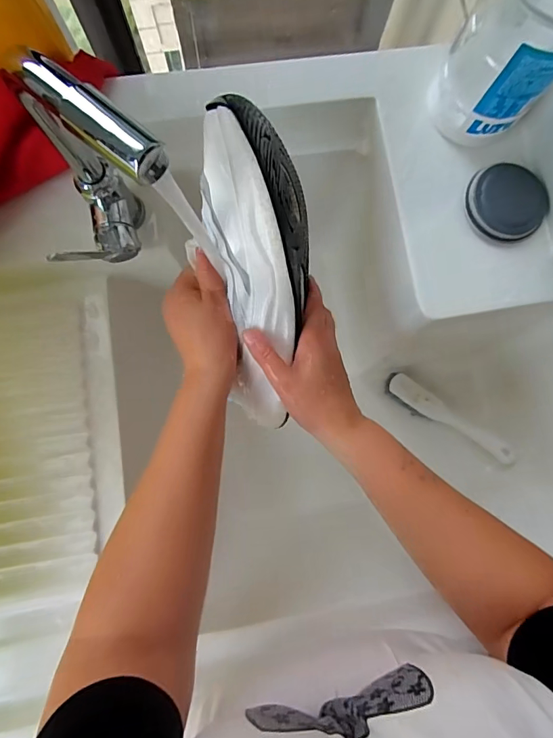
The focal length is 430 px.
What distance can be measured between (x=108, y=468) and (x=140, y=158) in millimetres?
328

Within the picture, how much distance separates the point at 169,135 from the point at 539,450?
1.975 ft

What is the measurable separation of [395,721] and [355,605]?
247 millimetres

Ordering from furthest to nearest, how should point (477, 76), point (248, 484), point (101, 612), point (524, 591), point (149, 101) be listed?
point (248, 484) → point (149, 101) → point (477, 76) → point (524, 591) → point (101, 612)

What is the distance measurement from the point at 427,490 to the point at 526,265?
10.26 inches

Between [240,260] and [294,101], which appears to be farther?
[294,101]

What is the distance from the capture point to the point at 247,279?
346mm

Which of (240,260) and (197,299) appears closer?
(240,260)

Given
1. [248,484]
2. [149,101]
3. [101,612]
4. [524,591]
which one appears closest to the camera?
[101,612]

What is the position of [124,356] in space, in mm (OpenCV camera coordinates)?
(-173, -14, 489)

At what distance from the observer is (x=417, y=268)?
0.43m

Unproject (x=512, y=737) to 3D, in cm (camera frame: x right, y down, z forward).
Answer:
(11.1, 17.3, 19.8)

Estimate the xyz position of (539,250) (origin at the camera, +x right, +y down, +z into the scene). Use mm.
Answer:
(271, -122, 435)

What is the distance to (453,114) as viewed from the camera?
41.6 cm

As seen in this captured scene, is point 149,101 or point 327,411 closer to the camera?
point 327,411

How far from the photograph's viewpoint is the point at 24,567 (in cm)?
43.2

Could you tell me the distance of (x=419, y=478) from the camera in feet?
1.16

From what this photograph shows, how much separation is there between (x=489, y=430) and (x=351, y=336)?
0.816ft

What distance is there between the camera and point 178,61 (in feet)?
3.92

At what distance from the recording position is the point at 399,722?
0.732 ft

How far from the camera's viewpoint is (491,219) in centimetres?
42.0

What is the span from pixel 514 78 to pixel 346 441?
0.34m

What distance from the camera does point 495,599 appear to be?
32.7cm
